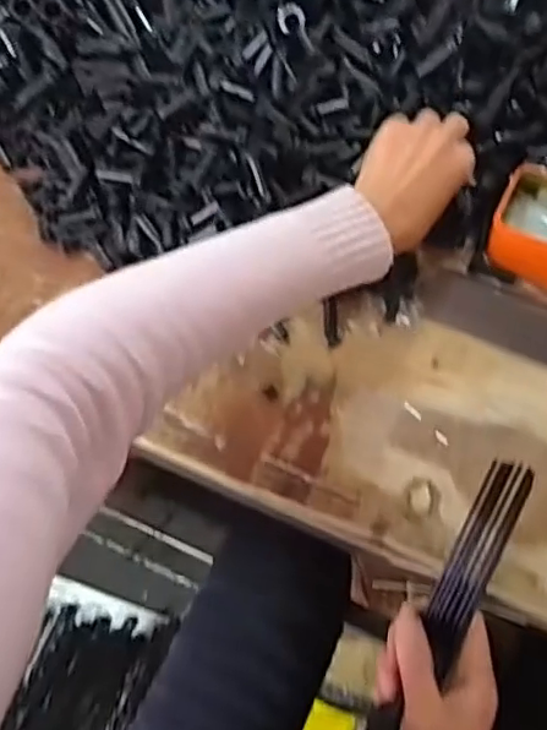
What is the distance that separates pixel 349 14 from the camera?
1.968 ft

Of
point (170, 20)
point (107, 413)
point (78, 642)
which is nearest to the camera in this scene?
point (107, 413)

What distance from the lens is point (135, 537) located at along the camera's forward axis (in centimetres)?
109.4

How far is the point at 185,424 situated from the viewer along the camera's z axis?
0.527 metres

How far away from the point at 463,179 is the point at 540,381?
0.162 meters

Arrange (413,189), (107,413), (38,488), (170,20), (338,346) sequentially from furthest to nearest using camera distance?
(170,20), (338,346), (413,189), (107,413), (38,488)

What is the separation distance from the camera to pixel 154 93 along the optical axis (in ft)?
1.944

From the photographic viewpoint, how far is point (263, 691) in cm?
51.8

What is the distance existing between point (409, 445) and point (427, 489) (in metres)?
0.034

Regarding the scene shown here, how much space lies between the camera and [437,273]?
0.549 meters

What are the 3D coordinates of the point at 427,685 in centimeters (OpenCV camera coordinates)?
(9.3, 18.7, 42.4)

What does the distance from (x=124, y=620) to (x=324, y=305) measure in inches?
31.63

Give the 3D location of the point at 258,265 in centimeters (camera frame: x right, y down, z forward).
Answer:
(-0.7, -5.9, 40.8)

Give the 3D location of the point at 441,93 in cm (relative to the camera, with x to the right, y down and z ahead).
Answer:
(14.7, -23.8, 58.1)

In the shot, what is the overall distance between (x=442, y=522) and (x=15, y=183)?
17.90 inches

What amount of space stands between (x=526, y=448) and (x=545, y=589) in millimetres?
93

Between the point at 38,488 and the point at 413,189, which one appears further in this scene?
the point at 413,189

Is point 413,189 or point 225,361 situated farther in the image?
point 225,361

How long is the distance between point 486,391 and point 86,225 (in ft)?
1.152

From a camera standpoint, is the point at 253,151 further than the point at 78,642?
No

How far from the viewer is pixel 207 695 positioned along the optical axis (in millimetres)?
514

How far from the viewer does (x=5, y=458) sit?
0.307m

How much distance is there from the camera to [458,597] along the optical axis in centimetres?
43.0
